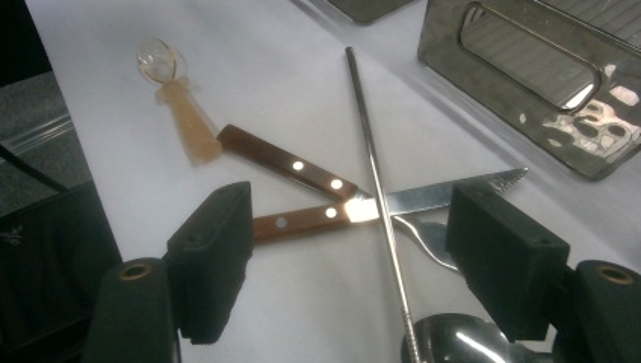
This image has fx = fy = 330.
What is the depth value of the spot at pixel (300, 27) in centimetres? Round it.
About 29 centimetres.

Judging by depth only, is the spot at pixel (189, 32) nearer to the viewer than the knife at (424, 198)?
No.

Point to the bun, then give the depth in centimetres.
Bun not visible.

